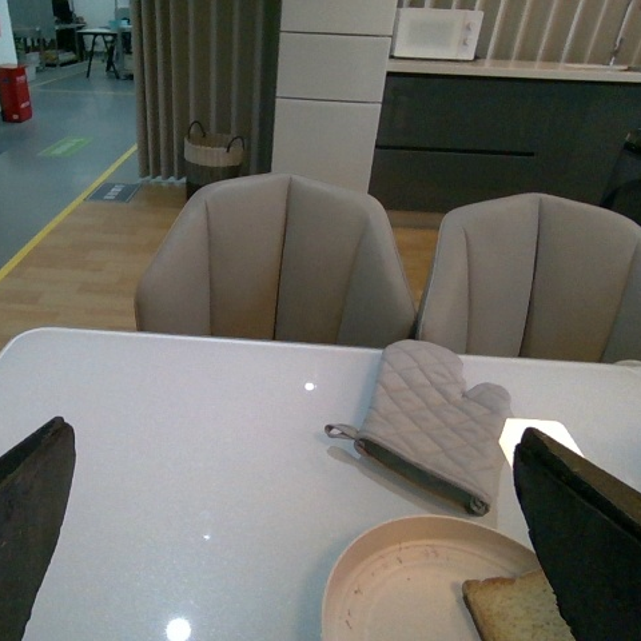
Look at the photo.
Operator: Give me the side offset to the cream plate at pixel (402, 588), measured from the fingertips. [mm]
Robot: 124 millimetres right, approximately.
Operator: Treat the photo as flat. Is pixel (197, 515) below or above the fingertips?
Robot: In the photo, pixel (197, 515) is below the fingertips.
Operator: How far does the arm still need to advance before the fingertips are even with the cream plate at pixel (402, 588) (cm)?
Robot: The cream plate at pixel (402, 588) is 19.4 centimetres ahead.
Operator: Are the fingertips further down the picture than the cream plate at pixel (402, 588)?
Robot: No.
